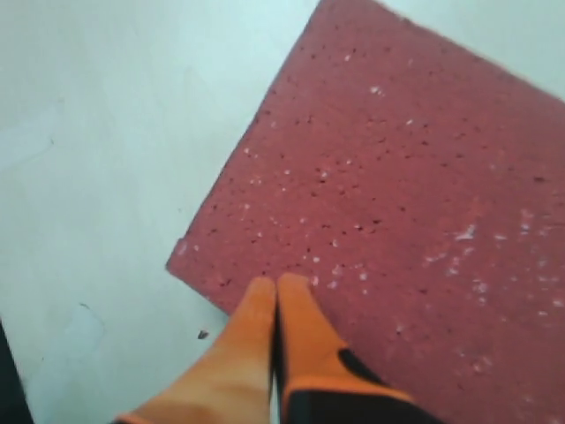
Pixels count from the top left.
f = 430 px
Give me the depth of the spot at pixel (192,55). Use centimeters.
The spot at pixel (192,55) sits about 21.3 centimeters away.

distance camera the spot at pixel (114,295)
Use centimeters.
The camera is 22.2 centimeters from the spot at pixel (114,295).

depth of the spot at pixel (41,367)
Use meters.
About 0.231 meters from the camera.

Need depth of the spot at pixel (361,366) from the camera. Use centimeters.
Somewhere near 7.6 centimeters.

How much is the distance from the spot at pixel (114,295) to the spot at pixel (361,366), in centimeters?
Best guess: 17.7 centimeters.

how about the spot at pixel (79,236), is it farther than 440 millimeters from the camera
No.

